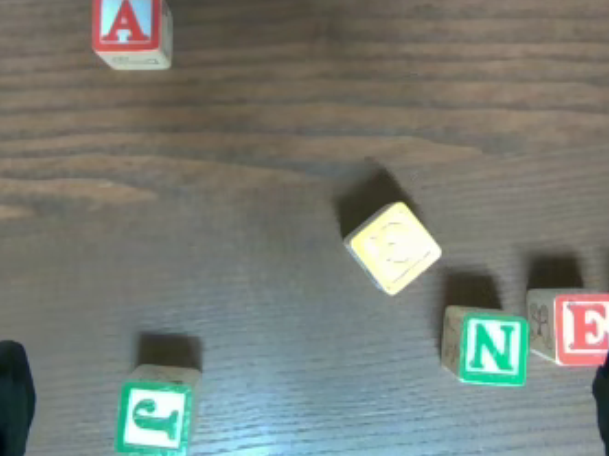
**Question:** Does the width of the green cube @ column 482, row 339 exceed 66mm? Reply YES or NO.
**Answer:** NO

**Question:** how wide is the yellow cube @ column 392, row 247, more than 80mm? Reply YES or NO.
**Answer:** NO

**Question:** From where this photo was taken, how far away is the green cube @ column 482, row 339?
**Answer:** Roughly 258mm

